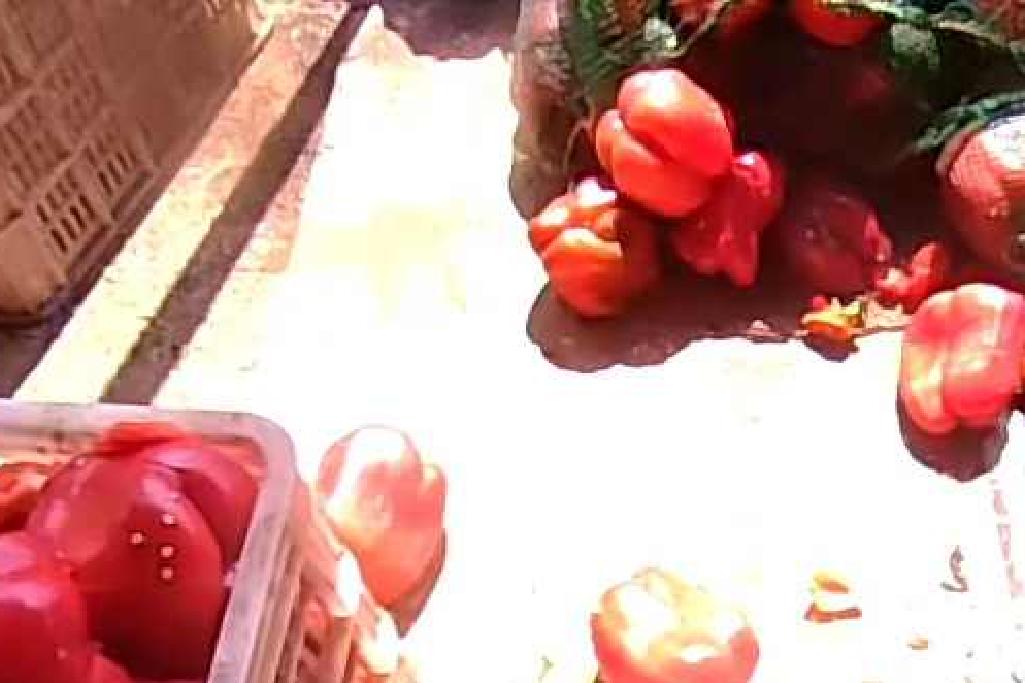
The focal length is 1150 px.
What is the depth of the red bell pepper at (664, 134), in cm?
95.2
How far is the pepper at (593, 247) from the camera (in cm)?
98.8
